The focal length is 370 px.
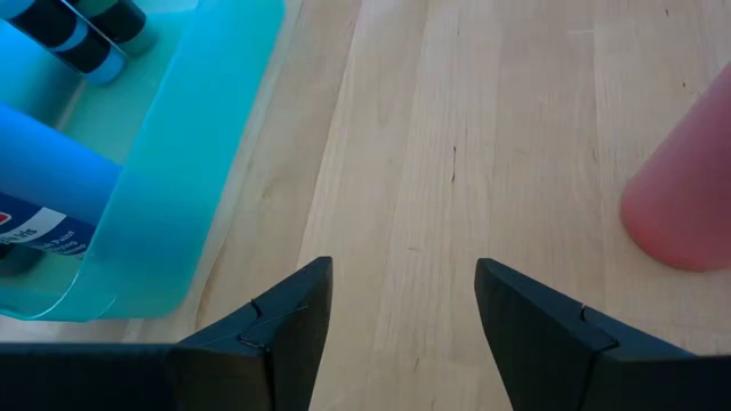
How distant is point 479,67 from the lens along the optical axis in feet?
0.681

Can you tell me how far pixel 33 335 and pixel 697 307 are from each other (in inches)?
13.29

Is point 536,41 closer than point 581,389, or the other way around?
point 581,389

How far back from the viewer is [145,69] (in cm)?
28.8

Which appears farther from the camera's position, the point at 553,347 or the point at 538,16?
the point at 538,16

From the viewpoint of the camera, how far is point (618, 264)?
0.152 meters

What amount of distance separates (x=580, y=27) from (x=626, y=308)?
15.0 cm

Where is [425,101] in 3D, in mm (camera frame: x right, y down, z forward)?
(32, -61, 209)

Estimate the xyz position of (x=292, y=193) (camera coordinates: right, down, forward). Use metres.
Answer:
(-0.043, -0.009, 0.209)

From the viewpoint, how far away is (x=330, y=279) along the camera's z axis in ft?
0.341

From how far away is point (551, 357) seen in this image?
2.72 inches

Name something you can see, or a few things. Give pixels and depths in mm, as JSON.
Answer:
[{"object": "pink bottle", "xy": [683, 195], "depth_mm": 120}]

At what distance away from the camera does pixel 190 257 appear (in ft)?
0.652

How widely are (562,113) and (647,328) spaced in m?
0.104

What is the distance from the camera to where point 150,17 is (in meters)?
0.305

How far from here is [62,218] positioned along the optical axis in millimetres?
150

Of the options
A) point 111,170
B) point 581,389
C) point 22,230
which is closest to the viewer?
point 581,389

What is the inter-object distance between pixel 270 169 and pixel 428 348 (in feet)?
0.437
